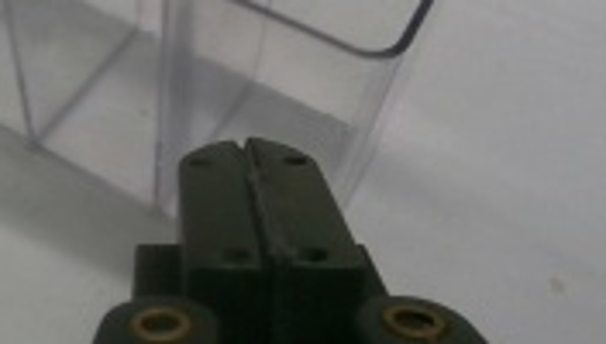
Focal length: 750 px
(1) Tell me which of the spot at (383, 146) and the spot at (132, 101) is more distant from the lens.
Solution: The spot at (383, 146).
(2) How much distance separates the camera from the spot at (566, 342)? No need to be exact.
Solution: 20 cm.
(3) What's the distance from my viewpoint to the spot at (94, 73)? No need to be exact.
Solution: 17 cm.
